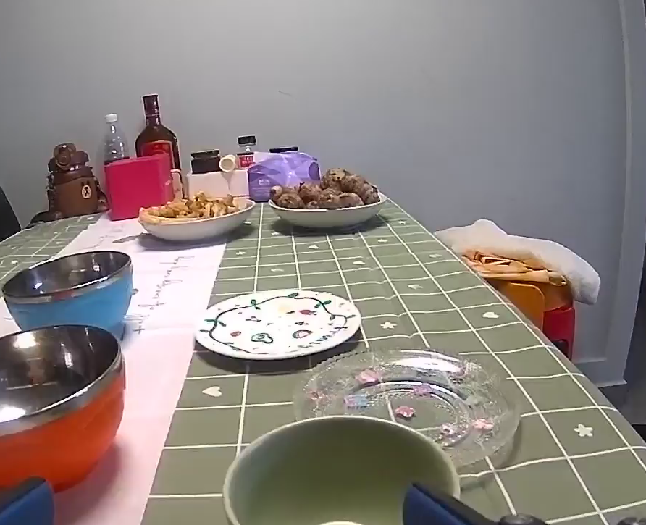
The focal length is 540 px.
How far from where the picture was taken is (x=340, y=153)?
1.311 meters

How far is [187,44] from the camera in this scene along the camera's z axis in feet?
3.924

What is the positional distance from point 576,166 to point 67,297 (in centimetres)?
137.5

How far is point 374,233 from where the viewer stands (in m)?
0.795

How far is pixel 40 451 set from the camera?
236mm

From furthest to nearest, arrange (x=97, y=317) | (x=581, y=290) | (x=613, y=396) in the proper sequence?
1. (x=613, y=396)
2. (x=581, y=290)
3. (x=97, y=317)

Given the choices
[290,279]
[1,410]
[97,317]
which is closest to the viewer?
[1,410]

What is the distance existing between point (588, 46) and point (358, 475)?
1465 mm

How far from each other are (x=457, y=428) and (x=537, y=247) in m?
0.927

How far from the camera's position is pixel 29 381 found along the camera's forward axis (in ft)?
1.044

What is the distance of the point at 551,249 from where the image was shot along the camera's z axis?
1.161m

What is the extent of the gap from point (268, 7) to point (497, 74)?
1.926 feet

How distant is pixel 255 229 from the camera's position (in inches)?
34.36

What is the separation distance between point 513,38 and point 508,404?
1.212m

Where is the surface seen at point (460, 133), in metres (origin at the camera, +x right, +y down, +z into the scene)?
(0.354, -0.333, 1.330)

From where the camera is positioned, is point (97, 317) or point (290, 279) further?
point (290, 279)

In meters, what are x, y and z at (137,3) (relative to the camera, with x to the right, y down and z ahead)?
(-0.410, -0.641, 1.152)

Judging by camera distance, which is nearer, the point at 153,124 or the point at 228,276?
the point at 228,276

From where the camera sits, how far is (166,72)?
3.957ft

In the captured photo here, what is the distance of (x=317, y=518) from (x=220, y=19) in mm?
1205

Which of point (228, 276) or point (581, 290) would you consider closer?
point (228, 276)

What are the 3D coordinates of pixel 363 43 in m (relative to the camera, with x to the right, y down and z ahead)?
(0.112, -0.534, 1.246)

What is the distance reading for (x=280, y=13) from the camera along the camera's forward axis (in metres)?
1.205
